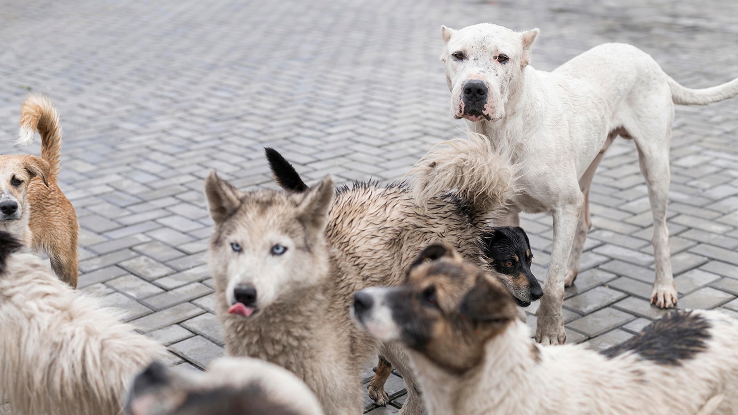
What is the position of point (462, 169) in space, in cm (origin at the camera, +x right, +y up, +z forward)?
(51, 21, 402)

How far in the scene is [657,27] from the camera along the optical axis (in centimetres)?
1579

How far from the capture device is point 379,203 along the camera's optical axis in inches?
162

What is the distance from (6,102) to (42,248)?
5.95m

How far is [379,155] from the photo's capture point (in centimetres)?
837

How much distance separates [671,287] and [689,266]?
26.3 inches

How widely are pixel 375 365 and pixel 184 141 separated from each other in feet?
16.7

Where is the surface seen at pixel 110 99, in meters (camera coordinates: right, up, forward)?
(-3.68, 1.54, 10.52)

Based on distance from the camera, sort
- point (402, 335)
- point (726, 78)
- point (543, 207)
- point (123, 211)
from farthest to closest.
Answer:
1. point (726, 78)
2. point (123, 211)
3. point (543, 207)
4. point (402, 335)

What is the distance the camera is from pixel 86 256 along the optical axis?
20.0 feet

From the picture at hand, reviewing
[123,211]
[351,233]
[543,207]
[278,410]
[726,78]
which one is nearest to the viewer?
[278,410]

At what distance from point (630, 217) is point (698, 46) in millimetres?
8441

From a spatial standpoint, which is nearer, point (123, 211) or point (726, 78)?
point (123, 211)

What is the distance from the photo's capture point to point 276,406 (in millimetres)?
1862

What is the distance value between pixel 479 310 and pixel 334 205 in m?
1.62

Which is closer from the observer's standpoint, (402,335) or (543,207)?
(402,335)

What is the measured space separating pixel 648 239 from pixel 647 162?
125 cm

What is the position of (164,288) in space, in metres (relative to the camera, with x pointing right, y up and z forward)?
(-1.56, -0.62, 5.62)

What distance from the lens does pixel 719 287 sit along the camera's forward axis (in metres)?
5.60

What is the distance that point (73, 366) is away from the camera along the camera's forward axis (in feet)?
10.2

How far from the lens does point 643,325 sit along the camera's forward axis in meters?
5.17

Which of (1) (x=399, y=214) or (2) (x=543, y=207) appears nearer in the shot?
(1) (x=399, y=214)

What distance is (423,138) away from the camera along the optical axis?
8.96 metres
